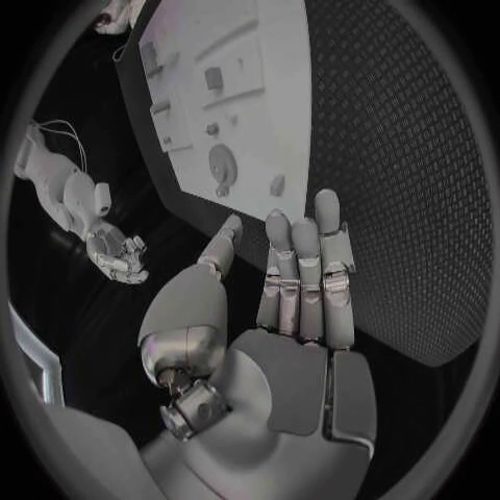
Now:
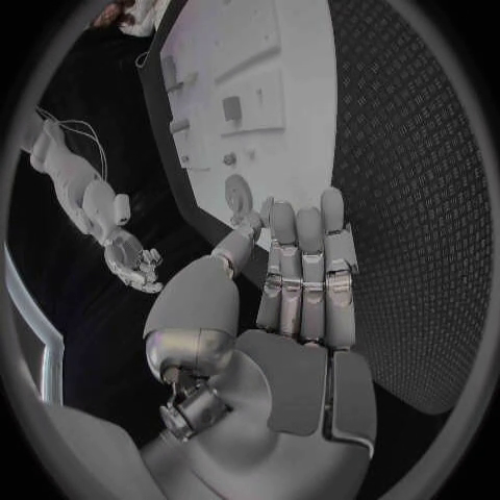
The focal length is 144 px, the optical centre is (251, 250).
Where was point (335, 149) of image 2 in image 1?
[312, 102]
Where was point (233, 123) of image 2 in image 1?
[215, 92]
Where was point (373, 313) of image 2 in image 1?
[363, 259]
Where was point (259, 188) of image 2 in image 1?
[243, 151]
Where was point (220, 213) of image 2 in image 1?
[204, 187]
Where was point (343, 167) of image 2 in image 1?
[320, 117]
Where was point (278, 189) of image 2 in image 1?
[261, 148]
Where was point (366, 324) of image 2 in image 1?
[357, 274]
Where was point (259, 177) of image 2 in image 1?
[242, 141]
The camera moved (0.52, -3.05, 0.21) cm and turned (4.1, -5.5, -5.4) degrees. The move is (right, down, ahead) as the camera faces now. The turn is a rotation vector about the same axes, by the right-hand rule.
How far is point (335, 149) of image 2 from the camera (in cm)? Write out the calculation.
In image 1: (312, 102)
Lens distortion: too large to triangulate
Depth ≈ 10.4 cm
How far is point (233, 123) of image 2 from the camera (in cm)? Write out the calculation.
In image 1: (215, 92)
Lens distortion: too large to triangulate
Depth ≈ 16.2 cm
